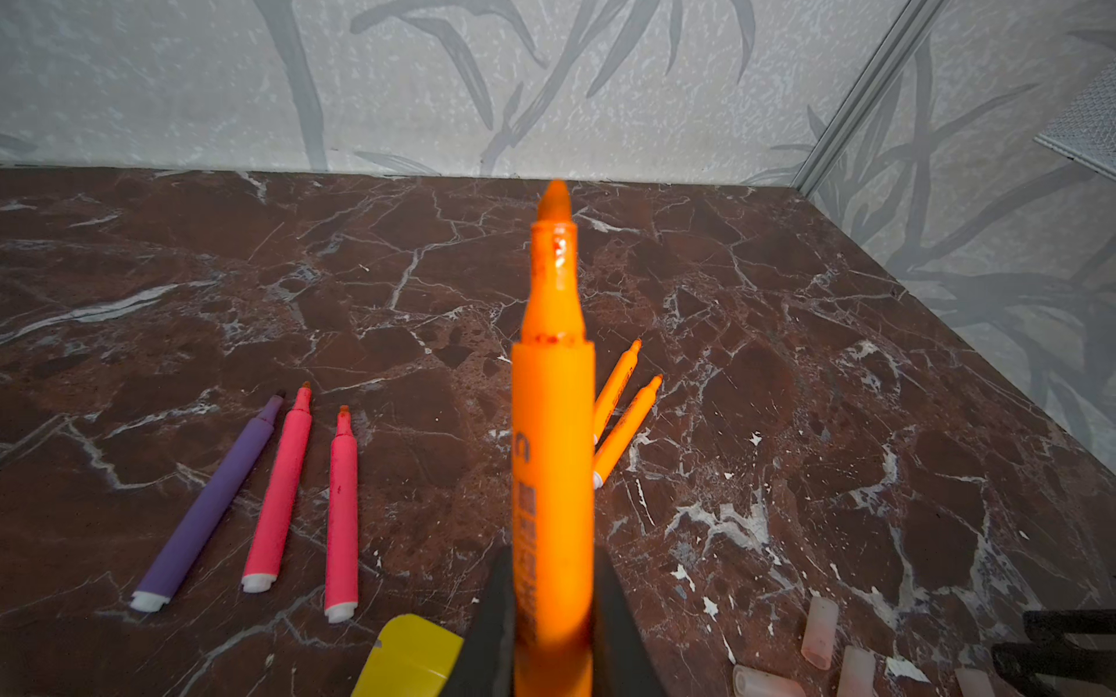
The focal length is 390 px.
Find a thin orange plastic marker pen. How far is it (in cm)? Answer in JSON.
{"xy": [552, 354], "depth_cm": 6.4}
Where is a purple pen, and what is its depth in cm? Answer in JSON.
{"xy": [164, 577], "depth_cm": 19.6}
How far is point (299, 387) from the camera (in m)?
0.28
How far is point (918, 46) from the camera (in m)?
0.58
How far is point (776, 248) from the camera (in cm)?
55.7
